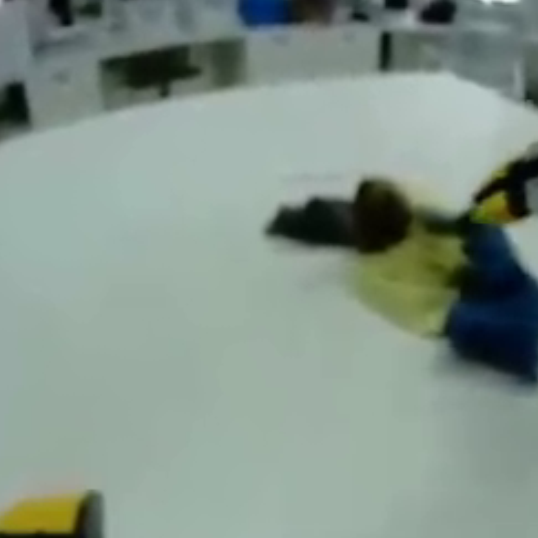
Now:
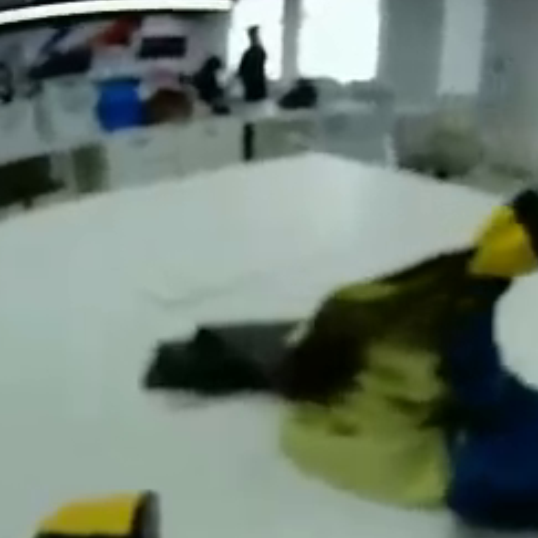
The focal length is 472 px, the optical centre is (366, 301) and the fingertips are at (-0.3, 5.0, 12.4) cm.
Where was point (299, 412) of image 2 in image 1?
[365, 263]
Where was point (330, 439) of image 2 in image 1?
[381, 282]
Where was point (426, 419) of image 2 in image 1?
[449, 280]
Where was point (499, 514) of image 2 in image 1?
[477, 350]
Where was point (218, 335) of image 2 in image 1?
[326, 204]
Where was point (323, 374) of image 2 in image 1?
[382, 238]
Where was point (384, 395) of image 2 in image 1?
[421, 258]
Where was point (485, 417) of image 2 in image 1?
[489, 287]
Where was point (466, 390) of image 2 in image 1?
[482, 266]
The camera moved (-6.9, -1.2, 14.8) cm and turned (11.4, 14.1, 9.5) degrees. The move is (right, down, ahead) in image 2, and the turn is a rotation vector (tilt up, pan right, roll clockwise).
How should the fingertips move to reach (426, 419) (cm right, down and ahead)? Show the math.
Same point in image 1: (449, 280)
Lens distortion: small
With the camera's turn undone = (449, 280) rotated by (-11.4, -14.1, -9.5) degrees = (336, 370)
Parallax in x = 336 - 426 = -90 px
Pixels from centre = 336 - 366 = -30 px
Depth = (focal length × move right - pixels from centre × move ahead) / parallax = (472 × (-6.9) - (-30) × 14.8) / (-90) = (-3256.8 - (-444)) / (-90) = -2812.8 / (-90) = 31.3 cm
Right of the camera ≈ 4.1 cm
Down from the camera ≈ 8.1 cm
Offset = (right, down, depth) - fingertips = (4.1, 8.1, 31.3) - (-0.3, 5.0, 12.4) = (4.4, 3.1, 18.9) cm
Between the fingers? no
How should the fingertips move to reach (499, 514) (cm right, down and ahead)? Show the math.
Same point in image 1: (477, 350)
Lens distortion: too large to triangulate
Estimated depth ≈ 24.5 cm
Right of the camera ≈ 7.7 cm
Down from the camera ≈ 12.3 cm
Offset = (right, down, depth) - fingertips = (7.7, 12.3, 24.5) - (-0.3, 5.0, 12.4) = (8.0, 7.3, 12.1) cm
Between the fingers? no
